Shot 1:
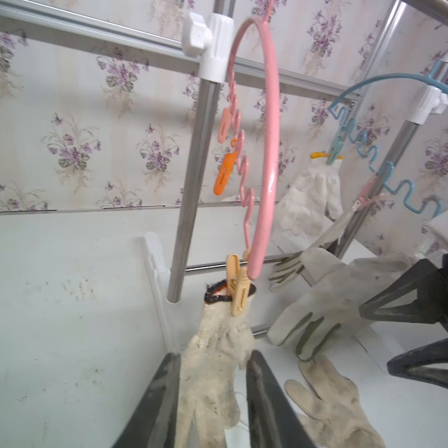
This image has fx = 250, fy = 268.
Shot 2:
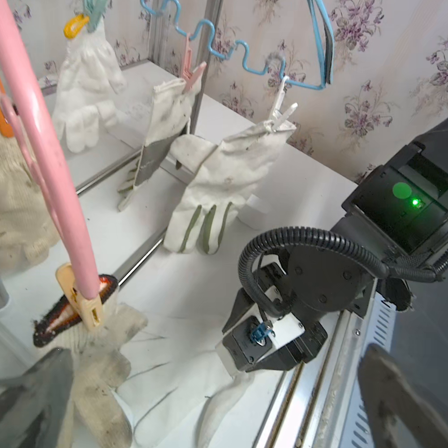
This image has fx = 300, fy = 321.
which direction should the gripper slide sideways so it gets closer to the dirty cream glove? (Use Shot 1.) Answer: right
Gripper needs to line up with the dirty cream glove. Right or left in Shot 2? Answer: left
